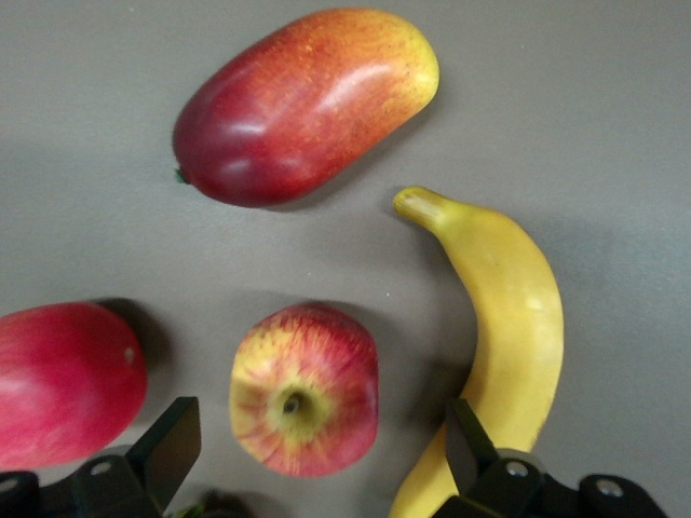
Along the tool axis, the plain red fruit at (59,382) sits beyond the tool tip by 1 centimeter.
The side offset from the fingertips to the plain red fruit at (59,382) works out to 11 centimeters to the left.
